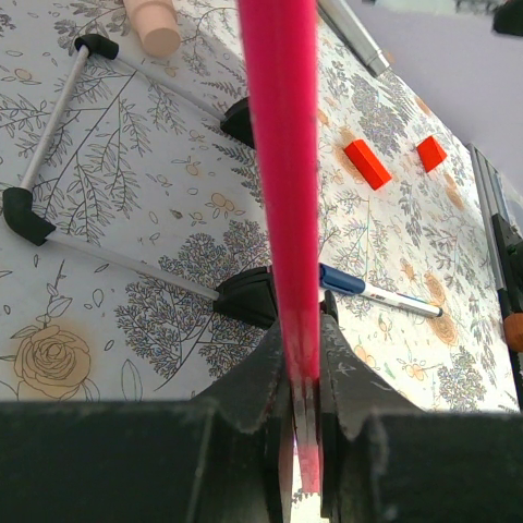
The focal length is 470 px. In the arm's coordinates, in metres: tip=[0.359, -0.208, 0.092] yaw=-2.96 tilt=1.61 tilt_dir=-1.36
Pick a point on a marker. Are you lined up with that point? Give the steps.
Marker: pixel (337, 280)
Going straight down, the gripper lands at: (180, 415)
Gap right in the picture ≈ 0.087 m
Gap up in the picture ≈ 0.119 m
Picture right, in the arm's axes = (cos(yaw), sin(yaw)) = (cos(-2.96), sin(-2.96)) = (-0.984, -0.181)
Picture up, in the arm's axes = (-sin(yaw), cos(yaw)) = (0.181, -0.984)
Move = gap right × picture right + gap up × picture up = 0.087 × (-0.984, -0.181) + 0.119 × (0.181, -0.984) = (-0.064, -0.133) m
Target = tip + move = (0.359, -0.208) + (-0.064, -0.133) = (0.295, -0.341) m
Distance to move = √((-0.064)² + (-0.133)²) = 0.148 m
Lined up (within 0.02 m)? 0.148 ≥ 0.02, so no
